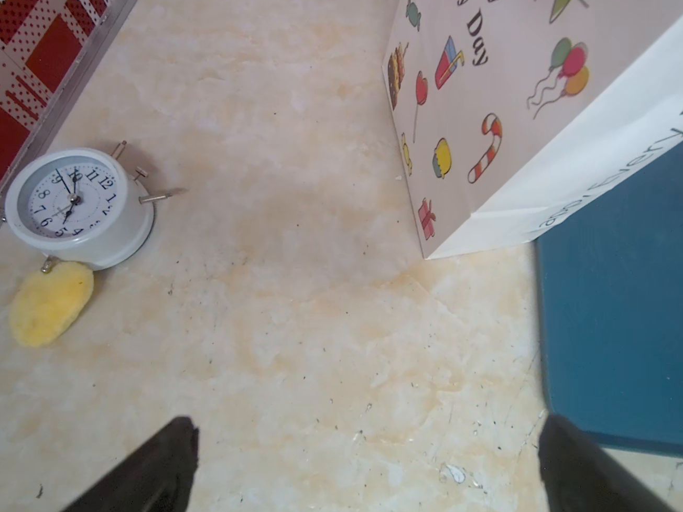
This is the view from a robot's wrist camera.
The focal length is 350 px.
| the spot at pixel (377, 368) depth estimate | 30 centimeters |
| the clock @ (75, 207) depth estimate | 29 centimeters |
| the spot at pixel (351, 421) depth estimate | 29 centimeters |
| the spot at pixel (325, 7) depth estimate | 41 centimeters |
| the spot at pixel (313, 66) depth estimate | 38 centimeters |
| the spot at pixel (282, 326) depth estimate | 31 centimeters |
